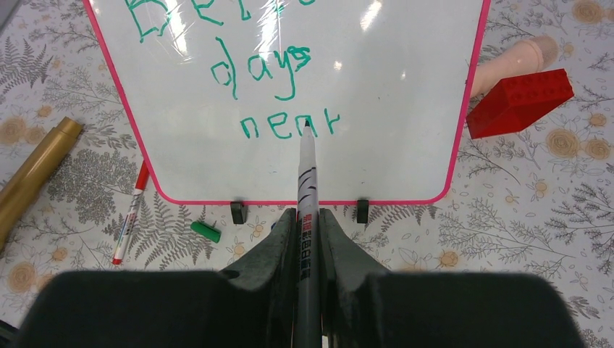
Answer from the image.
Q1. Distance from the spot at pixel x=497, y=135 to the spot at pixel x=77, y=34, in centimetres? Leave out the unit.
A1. 65.2

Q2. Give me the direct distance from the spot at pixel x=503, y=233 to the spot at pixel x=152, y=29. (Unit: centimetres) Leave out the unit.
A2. 43.8

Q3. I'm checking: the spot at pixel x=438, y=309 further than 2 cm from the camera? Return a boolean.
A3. True

